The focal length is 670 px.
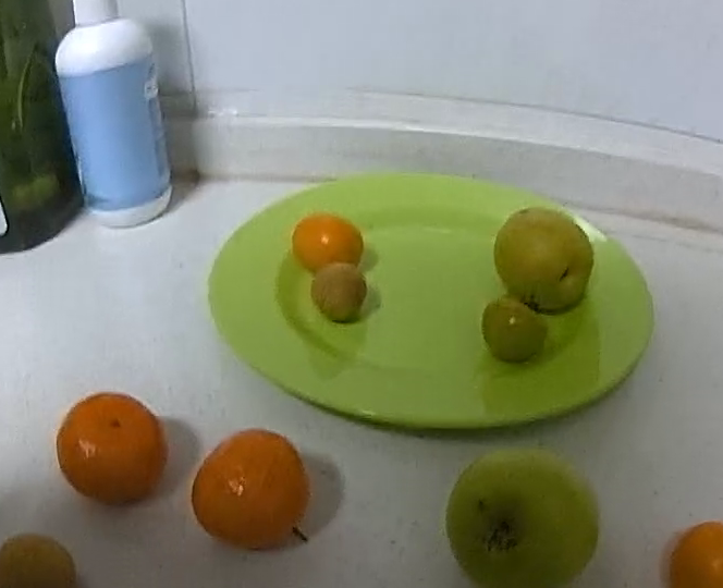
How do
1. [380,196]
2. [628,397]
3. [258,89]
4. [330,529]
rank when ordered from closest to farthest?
[330,529] < [628,397] < [380,196] < [258,89]

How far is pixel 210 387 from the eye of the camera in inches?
11.55

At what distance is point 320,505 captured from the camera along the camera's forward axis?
0.24 m

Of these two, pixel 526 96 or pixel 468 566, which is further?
pixel 526 96

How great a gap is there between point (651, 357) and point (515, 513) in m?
0.16

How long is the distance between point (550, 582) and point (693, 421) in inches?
5.30

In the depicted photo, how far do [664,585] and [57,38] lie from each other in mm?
457

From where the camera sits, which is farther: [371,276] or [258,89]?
[258,89]

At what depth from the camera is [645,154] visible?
1.367ft

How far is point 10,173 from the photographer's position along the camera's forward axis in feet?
1.24

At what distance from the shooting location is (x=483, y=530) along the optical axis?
0.628ft

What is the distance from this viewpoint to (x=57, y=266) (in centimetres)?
39.0

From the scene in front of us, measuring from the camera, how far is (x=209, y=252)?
1.291ft

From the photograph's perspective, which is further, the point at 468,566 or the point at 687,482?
the point at 687,482

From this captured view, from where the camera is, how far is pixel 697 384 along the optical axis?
0.970 feet

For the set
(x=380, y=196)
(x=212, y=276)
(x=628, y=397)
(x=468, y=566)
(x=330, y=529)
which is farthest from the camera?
(x=380, y=196)

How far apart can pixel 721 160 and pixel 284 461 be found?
367 mm

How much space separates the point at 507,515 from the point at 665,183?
317 mm

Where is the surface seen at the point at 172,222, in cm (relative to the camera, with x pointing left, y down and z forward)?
(12.2, -4.9, 42.7)

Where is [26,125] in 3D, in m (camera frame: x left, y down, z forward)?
(0.204, -0.113, 0.374)

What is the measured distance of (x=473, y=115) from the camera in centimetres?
43.5

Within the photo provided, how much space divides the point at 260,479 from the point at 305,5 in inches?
12.78

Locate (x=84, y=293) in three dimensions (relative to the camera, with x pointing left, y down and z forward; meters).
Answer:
(0.157, -0.005, 0.361)
